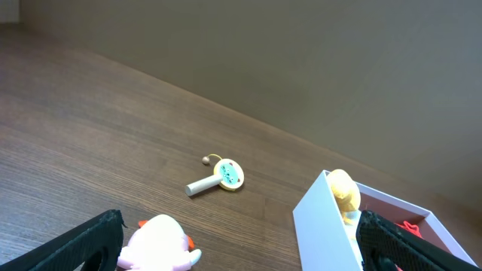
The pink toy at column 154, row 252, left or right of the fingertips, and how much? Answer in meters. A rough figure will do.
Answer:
Around 0.07 meters to the left.
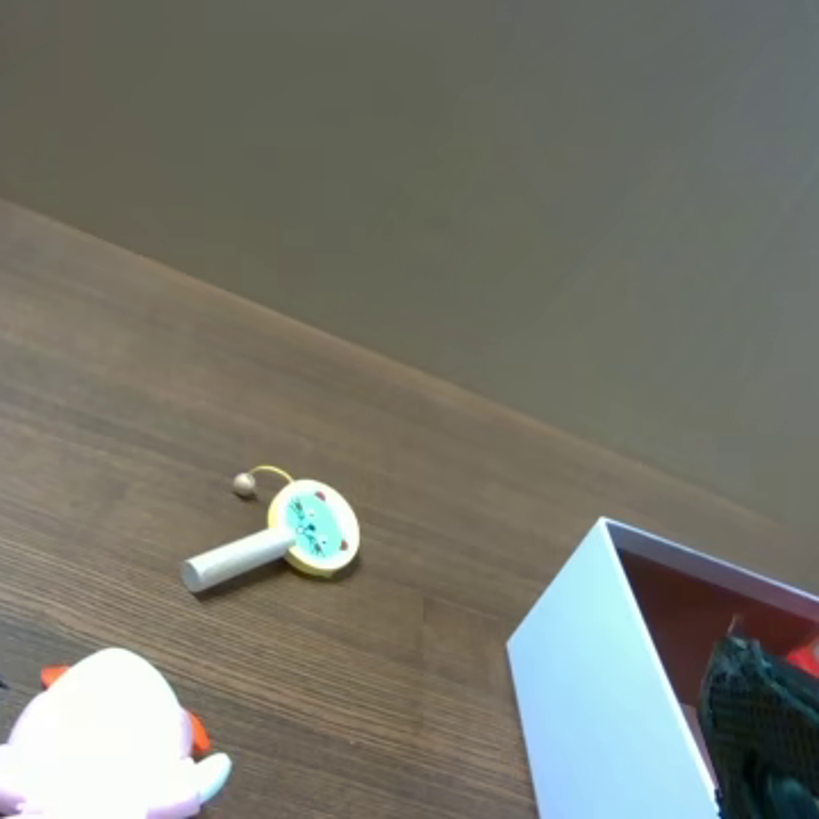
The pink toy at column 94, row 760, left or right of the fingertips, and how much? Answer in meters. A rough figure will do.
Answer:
Around 0.07 meters to the left.
